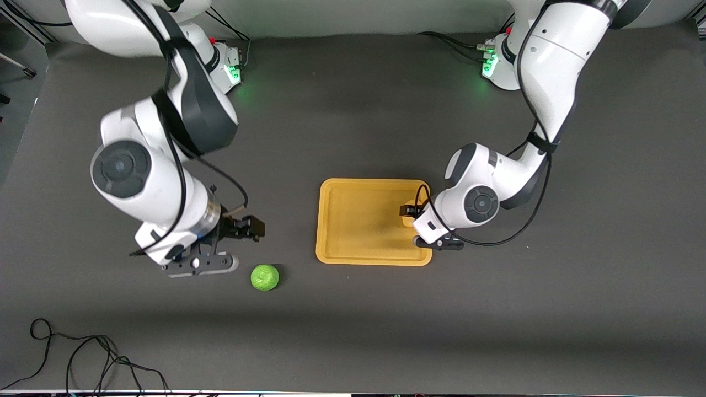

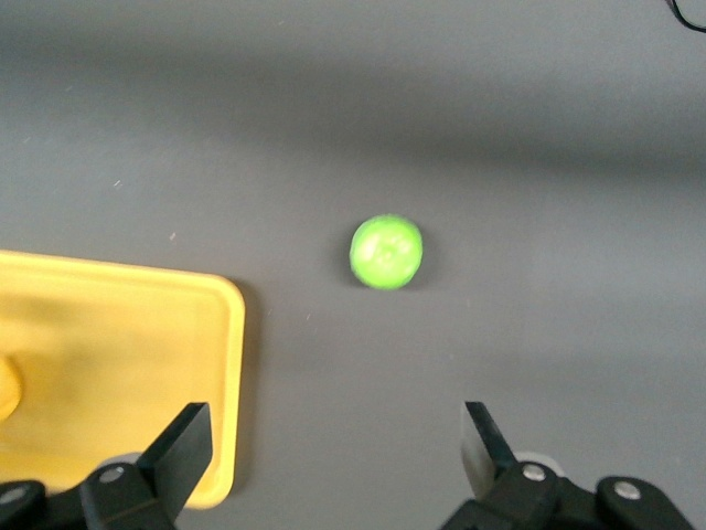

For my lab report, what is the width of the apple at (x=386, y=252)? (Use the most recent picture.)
7.0 cm
